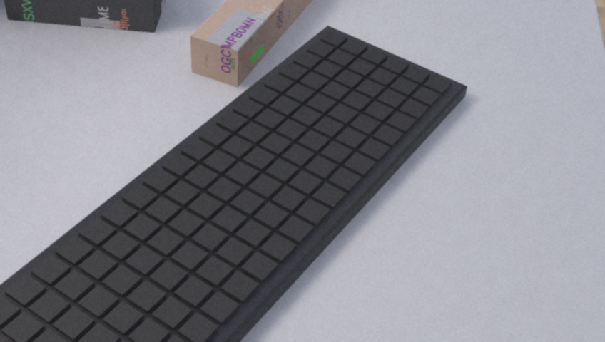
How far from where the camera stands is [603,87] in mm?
682

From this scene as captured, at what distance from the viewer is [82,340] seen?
0.456m

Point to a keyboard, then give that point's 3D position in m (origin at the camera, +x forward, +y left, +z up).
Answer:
(234,204), at (0.538, 0.043, -0.021)

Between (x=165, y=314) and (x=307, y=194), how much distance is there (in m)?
0.129

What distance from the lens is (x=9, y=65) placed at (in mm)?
655

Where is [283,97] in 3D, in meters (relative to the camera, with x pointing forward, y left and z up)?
(0.620, 0.014, 0.054)

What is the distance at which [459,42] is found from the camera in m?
0.717

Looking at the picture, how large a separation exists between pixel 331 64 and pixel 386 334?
9.51 inches

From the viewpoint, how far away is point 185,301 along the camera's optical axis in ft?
1.580

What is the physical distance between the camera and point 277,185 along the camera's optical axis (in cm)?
55.3

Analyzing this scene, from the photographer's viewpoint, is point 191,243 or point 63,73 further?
point 63,73

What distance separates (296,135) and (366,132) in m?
0.050

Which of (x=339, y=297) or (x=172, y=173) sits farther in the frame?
(x=172, y=173)

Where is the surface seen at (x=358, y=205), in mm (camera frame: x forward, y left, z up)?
(554, -37, -23)

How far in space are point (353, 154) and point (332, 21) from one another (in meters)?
0.191

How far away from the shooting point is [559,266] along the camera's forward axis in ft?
1.771

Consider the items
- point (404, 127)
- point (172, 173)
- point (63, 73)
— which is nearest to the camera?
point (172, 173)

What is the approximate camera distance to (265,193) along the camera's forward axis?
547 mm
